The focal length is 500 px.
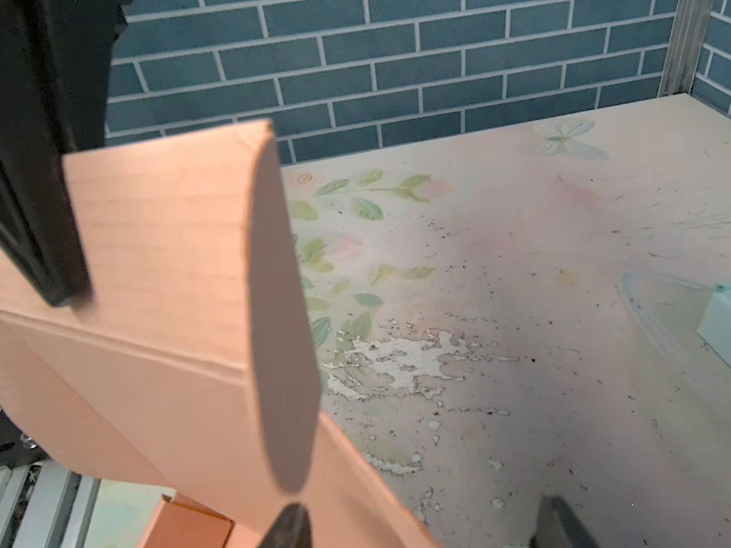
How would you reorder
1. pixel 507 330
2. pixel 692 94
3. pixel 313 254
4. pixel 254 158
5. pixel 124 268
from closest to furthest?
1. pixel 254 158
2. pixel 124 268
3. pixel 507 330
4. pixel 313 254
5. pixel 692 94

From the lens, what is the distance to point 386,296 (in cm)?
45.0

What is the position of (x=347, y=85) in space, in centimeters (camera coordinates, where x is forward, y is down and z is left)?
(66.6, -23.8, 2.1)

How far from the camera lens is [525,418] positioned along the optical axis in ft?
1.129

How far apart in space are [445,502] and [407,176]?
0.372 metres

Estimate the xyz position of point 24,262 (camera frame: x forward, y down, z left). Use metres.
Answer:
(0.123, -0.003, 0.077)

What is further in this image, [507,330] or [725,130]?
[725,130]

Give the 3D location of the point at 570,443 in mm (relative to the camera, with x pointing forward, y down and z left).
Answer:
(326, 104, -136)

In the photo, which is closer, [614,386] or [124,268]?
[124,268]

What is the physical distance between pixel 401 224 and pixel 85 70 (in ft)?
1.399

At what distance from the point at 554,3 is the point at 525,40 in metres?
0.057

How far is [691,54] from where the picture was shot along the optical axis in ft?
2.222

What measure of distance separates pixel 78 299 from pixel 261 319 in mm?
61

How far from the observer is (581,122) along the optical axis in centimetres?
64.4

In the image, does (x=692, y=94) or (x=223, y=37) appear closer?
(x=223, y=37)

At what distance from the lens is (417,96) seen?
689 mm

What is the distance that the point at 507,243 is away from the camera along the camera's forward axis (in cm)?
48.0

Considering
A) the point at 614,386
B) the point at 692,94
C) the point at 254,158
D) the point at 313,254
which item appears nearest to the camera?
the point at 254,158

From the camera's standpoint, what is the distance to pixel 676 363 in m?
0.356

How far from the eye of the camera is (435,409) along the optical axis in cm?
36.1

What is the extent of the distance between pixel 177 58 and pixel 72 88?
0.573 meters

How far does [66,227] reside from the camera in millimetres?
114

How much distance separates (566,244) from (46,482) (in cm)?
44.9
